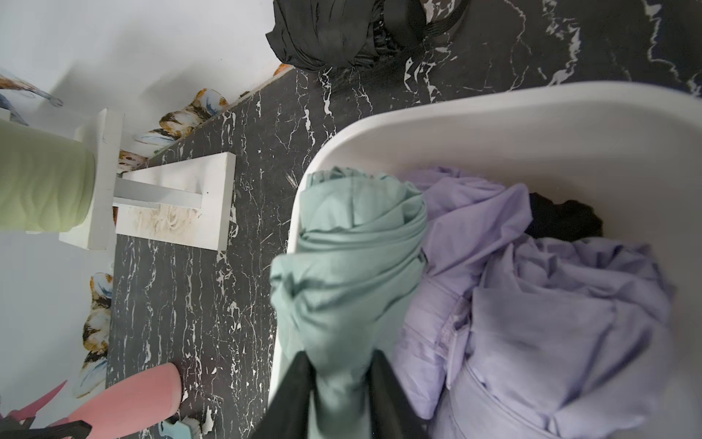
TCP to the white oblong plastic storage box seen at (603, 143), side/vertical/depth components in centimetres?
9.7 cm right, 7.1 cm up and 3.2 cm forward to reach the white oblong plastic storage box seen at (603, 143).
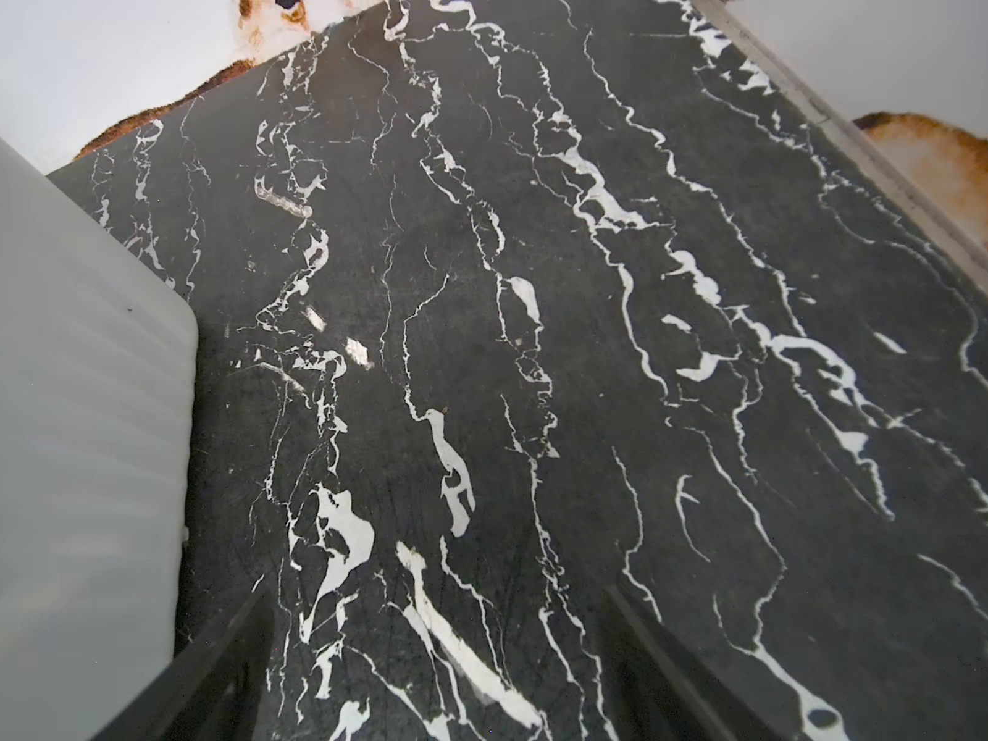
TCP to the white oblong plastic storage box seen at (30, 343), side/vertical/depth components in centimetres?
13.8 cm left, 3.4 cm up and 6.7 cm forward to reach the white oblong plastic storage box seen at (30, 343).
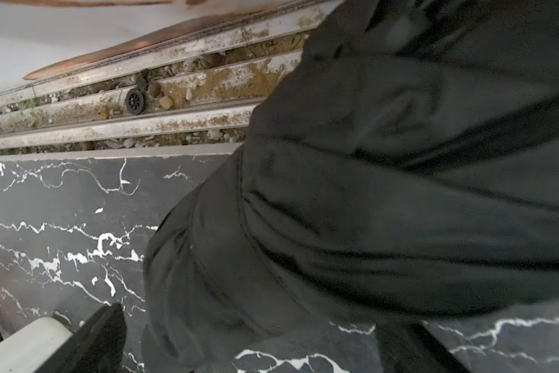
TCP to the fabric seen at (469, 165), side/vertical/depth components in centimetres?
3.6 cm right, 6.1 cm up and 1.7 cm back to reach the fabric seen at (469, 165).
